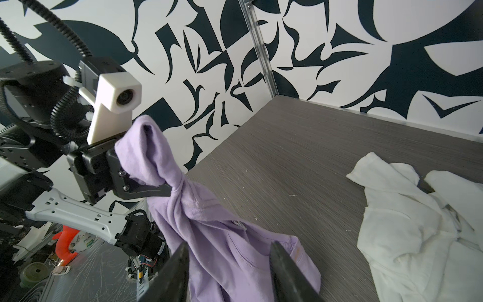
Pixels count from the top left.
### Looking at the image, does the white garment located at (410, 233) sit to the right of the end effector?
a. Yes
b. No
a

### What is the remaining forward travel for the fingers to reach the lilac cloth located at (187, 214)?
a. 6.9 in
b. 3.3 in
b

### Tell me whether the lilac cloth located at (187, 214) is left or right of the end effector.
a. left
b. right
a

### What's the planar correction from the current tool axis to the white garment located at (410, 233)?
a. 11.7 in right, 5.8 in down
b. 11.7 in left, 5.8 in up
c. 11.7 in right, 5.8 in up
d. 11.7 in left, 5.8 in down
a

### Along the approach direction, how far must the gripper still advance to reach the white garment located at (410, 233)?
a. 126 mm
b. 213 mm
a

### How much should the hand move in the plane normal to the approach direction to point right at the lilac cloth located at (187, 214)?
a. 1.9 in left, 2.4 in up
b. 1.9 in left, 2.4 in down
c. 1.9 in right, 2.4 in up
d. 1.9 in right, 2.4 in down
b

